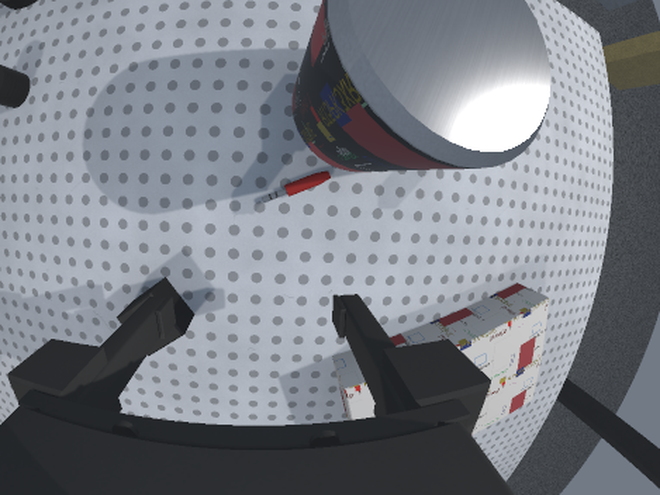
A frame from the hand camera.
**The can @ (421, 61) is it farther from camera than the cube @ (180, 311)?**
Nope.

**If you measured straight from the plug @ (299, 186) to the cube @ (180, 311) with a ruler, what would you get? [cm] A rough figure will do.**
10 cm.

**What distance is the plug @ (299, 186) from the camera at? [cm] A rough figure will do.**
16 cm.

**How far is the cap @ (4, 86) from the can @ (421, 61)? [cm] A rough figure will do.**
22 cm.

